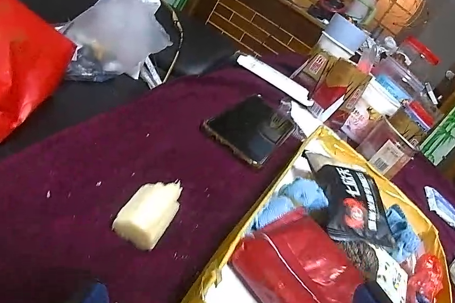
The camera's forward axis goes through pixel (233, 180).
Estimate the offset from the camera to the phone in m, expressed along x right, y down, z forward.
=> (0.025, -0.072, 0.368)
